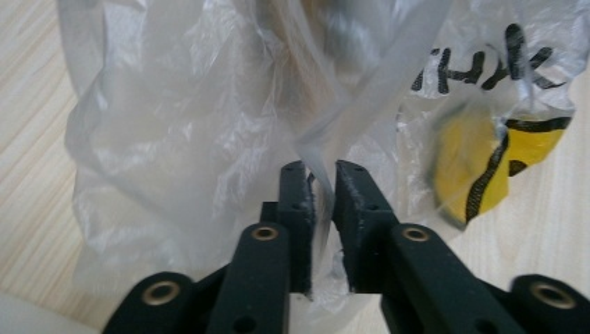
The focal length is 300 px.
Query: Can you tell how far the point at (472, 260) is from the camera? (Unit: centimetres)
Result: about 15cm
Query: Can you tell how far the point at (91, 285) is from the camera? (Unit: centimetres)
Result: about 15cm
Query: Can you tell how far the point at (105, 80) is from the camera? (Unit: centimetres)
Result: about 20cm
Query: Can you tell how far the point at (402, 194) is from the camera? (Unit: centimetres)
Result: about 17cm
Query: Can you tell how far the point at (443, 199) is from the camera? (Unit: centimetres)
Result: about 16cm
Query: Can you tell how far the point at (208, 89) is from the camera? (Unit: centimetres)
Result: about 19cm
